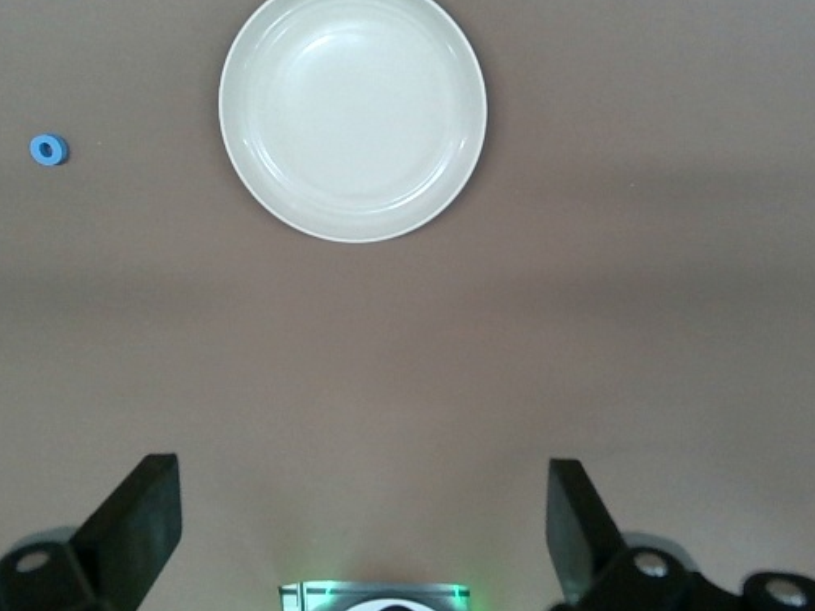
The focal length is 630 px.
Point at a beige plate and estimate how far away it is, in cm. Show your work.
Position in the image: (352, 109)
Edges: (219, 107), (486, 107)
Span in the image = 486 − 219 = 267 px
Actual span ≈ 19.8 cm
Distance = focal length × actual span ÷ span in the image = 630 × 19.8 ÷ 267 = 46.7 cm
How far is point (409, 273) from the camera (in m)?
0.531
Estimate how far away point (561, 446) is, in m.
0.587
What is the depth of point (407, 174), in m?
0.498
